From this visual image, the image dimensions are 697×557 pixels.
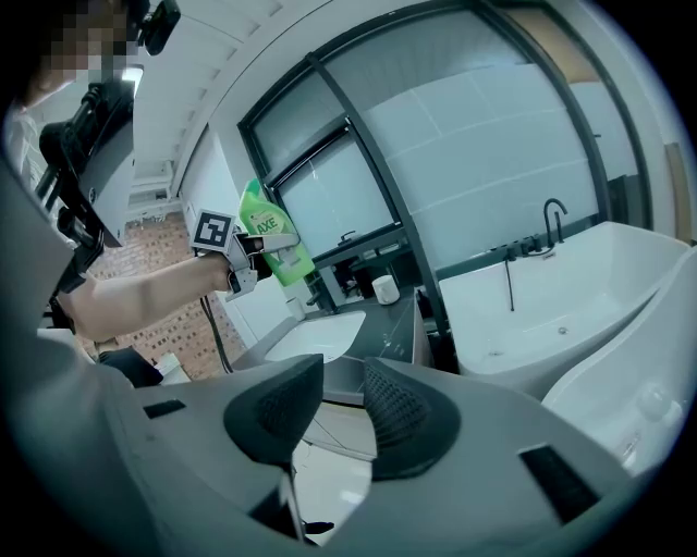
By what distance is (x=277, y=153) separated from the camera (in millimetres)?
1202

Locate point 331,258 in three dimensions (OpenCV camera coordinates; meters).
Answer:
(-0.108, -0.144, 1.254)

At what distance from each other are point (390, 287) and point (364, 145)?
94.3 cm

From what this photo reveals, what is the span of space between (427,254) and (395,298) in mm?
642

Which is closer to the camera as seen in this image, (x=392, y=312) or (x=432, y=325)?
(x=392, y=312)

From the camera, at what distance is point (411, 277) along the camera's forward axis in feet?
3.973

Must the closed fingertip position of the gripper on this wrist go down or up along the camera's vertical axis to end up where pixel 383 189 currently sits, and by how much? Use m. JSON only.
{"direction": "up", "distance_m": 0.613}

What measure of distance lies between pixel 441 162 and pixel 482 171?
27.0cm

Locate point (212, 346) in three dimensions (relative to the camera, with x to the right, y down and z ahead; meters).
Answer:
(-1.624, 0.853, 1.598)

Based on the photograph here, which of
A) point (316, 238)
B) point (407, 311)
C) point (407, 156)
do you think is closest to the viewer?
point (407, 311)

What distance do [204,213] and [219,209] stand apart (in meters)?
1.442

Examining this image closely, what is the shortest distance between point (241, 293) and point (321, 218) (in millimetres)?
1105

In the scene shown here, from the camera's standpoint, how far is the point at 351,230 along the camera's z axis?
3.908 feet

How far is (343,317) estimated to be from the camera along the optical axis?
71.2 centimetres

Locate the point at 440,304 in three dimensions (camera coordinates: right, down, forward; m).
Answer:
(0.686, 0.196, 1.083)

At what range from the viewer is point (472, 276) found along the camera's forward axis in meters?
0.840

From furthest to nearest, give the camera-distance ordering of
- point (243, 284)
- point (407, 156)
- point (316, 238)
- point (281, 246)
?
1. point (316, 238)
2. point (407, 156)
3. point (281, 246)
4. point (243, 284)

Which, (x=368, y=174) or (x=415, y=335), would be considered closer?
(x=415, y=335)

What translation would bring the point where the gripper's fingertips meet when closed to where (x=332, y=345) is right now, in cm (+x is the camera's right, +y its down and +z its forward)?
(-3.6, 17.4, 41.2)

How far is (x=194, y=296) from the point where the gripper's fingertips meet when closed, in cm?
30.2

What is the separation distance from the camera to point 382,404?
79 millimetres

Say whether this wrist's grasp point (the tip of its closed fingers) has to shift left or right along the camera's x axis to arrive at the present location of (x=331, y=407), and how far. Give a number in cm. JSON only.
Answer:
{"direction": "left", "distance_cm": 3.2}

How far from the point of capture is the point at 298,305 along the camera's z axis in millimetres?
849

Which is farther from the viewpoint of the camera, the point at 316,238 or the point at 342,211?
the point at 316,238

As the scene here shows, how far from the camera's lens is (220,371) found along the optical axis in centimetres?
156.4

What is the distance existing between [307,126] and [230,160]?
690 mm

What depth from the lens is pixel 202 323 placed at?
156.9 cm
